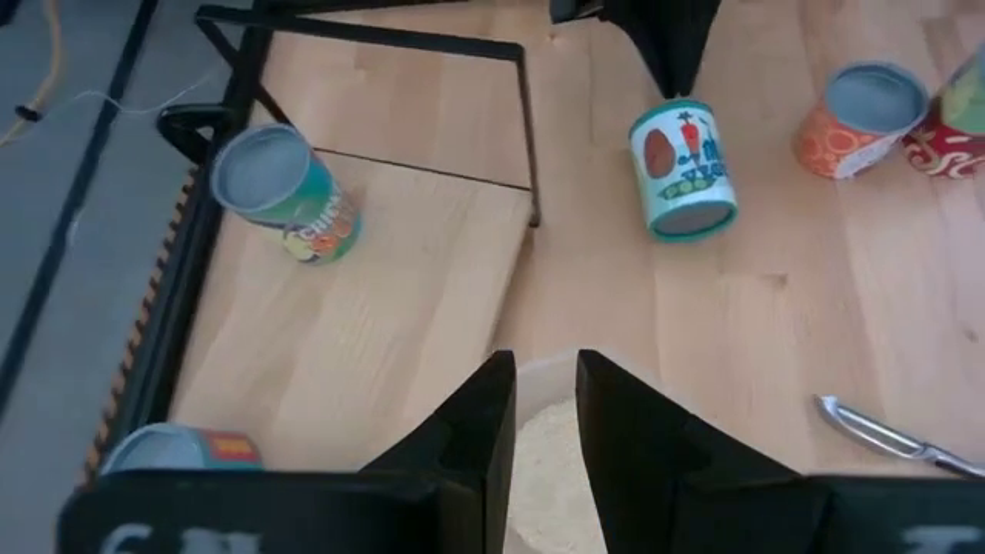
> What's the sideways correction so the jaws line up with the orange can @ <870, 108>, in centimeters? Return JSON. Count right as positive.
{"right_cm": 25.1}
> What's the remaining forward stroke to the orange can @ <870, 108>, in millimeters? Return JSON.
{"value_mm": 272}
